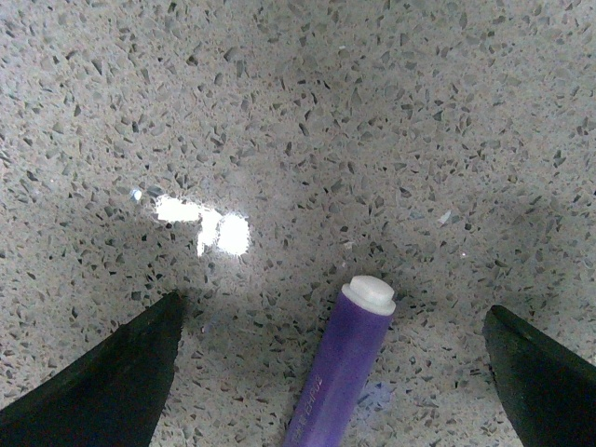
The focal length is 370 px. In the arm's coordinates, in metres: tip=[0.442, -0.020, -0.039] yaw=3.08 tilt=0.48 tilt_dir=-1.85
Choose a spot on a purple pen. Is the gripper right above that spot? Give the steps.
Purple pen: pixel (365, 306)
Spot straight below the gripper: (330, 306)
Gap right in the picture ~ 0.007 m
Gap up in the picture ~ 0.003 m
Picture right, in the arm's axes = (cos(yaw), sin(yaw)) = (cos(3.08), sin(3.08)) = (-0.998, 0.062)
Picture up, in the arm's axes = (-sin(yaw), cos(yaw)) = (-0.062, -0.998)
Move = gap right * picture right + gap up * picture up = 0.007 * (-0.998, 0.062) + 0.003 * (-0.062, -0.998) = (-0.007, -0.003) m
New position = tip + move = (0.442, -0.020) + (-0.007, -0.003) = (0.435, -0.023) m
Length of the move = sqrt((-0.007)**2 + (-0.003)**2) = 0.008 m
Lined up (within 0.02 m)? 0.008 < 0.02, so yes
